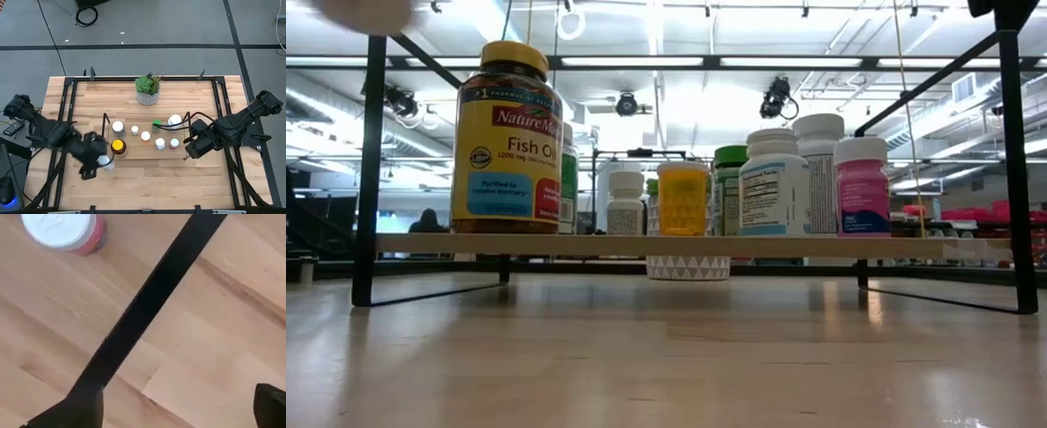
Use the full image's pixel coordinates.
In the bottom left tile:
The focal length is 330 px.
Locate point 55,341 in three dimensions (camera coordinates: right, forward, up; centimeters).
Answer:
(-8.5, 31.9, -2.1)

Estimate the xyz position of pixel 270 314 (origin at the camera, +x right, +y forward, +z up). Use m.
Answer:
(0.123, 0.311, 0.006)

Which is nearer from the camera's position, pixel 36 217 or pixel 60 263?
pixel 36 217

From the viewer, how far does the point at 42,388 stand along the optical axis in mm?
326

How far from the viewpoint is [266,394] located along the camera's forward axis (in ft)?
0.312

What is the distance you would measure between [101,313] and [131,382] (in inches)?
2.94

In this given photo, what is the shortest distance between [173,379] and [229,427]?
0.259 feet

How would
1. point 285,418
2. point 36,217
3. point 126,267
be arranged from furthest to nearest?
point 126,267
point 36,217
point 285,418

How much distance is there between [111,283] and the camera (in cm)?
30.8

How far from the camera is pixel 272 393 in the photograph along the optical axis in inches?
3.68

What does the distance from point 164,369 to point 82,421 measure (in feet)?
0.799

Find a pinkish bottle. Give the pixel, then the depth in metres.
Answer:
[63,214], 0.183 metres

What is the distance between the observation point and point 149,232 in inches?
11.83

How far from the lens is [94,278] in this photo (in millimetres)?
308

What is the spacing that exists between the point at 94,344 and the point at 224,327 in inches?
5.04

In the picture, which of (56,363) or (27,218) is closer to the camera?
(27,218)

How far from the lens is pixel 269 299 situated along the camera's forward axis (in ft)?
1.013

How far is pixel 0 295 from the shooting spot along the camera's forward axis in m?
0.314
